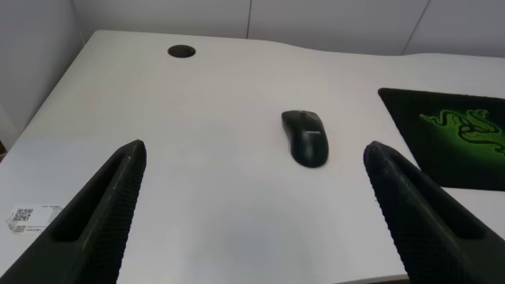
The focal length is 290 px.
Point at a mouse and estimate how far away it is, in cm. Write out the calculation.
Pixel: (306, 136)
Edge pixels: (288, 143), (325, 133)
Span in the image = √((325 - 288)² + (143 - 133)²) = 38 px
Physical span ≈ 5.3 cm
Depth = focal length × physical span / span in the image = 290 × 5.3 / 38 = 40.4 cm
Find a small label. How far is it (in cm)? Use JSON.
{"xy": [30, 217], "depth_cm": 32.2}
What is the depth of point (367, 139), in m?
0.465
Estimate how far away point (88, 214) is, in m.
0.086
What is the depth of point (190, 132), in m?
0.442
